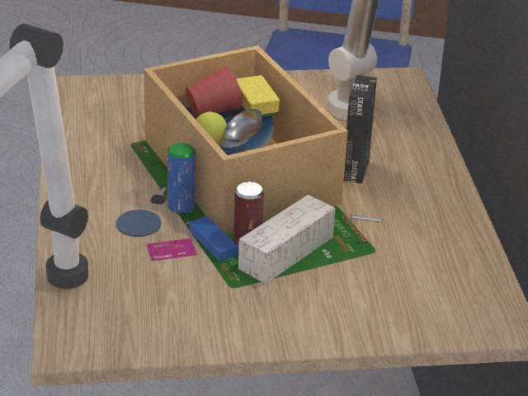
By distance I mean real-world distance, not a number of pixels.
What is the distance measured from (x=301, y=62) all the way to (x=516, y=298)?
1.750 meters

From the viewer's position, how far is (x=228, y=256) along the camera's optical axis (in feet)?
7.991

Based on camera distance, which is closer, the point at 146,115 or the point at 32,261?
the point at 146,115

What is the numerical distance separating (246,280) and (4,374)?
4.246ft

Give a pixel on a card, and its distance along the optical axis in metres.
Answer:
(171, 249), 2.458 metres

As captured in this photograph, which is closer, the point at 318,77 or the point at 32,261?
the point at 318,77

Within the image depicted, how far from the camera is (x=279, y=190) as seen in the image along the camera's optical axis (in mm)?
2505

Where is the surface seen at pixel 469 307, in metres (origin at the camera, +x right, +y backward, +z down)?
(0.365, -2.347, 0.194)

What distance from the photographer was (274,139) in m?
2.787

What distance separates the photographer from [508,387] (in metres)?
2.668

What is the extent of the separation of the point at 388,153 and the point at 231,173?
1.538 ft

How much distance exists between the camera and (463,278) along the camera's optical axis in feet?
7.929

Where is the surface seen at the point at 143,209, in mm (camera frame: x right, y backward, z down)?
(-233, -2556, 23)

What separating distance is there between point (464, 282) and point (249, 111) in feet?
1.795

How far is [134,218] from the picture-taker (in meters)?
2.532

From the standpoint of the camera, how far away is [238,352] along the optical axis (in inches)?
87.53

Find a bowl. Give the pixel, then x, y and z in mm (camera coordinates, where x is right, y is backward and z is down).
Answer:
(243,125), at (-40, -2608, -143)

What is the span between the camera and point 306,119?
8.615 feet

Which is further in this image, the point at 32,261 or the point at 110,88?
the point at 32,261
